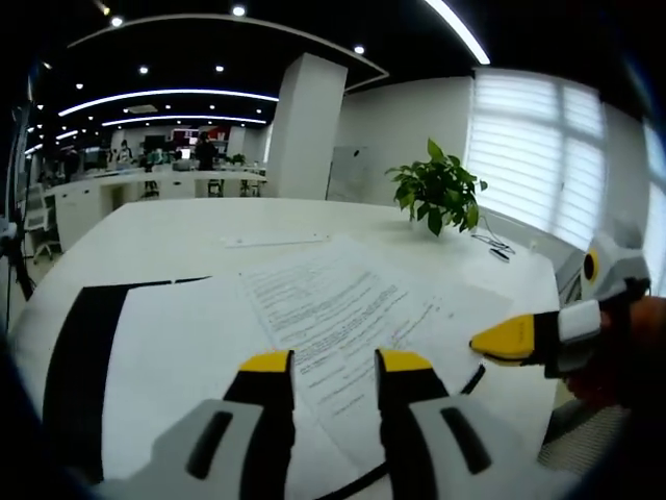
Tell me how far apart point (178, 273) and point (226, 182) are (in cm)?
476.2

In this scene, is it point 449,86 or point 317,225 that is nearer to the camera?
point 317,225

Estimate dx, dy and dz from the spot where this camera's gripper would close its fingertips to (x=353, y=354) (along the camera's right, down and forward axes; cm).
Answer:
(1.4, 4.5, 8.2)

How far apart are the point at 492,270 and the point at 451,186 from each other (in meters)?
0.334

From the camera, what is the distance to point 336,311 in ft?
0.860

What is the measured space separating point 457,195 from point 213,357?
2.510 ft

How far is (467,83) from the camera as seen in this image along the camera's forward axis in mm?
1738

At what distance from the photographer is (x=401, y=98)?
2.632 metres

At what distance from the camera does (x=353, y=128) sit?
11.446 ft

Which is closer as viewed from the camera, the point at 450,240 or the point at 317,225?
the point at 317,225

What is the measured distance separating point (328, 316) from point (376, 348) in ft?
0.231

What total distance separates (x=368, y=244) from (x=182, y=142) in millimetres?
5065

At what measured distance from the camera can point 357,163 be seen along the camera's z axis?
3.206 metres

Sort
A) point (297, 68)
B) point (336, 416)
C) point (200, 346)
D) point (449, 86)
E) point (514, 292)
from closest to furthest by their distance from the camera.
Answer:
1. point (336, 416)
2. point (200, 346)
3. point (514, 292)
4. point (449, 86)
5. point (297, 68)

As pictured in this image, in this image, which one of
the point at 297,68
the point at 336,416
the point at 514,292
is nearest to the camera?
the point at 336,416

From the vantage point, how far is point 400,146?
2.750 m

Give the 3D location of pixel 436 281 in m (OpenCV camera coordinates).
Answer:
(0.210, 0.067, 0.416)

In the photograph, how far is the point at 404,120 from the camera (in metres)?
2.645

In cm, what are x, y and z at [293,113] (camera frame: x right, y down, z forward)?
(-52.0, -172.1, 234.6)

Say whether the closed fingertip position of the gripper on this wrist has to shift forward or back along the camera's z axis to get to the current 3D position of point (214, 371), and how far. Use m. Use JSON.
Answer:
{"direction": "forward", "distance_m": 0.032}

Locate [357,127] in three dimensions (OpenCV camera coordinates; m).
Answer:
(0.391, -2.136, 3.408)

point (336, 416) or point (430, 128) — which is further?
point (430, 128)

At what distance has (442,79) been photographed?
2011mm

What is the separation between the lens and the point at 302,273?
1.122ft

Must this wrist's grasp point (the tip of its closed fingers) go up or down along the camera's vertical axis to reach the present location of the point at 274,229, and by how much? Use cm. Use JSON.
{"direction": "up", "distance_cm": 11.0}

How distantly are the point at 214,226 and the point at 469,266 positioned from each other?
2.358ft

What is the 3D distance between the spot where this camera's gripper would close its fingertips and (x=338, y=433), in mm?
75
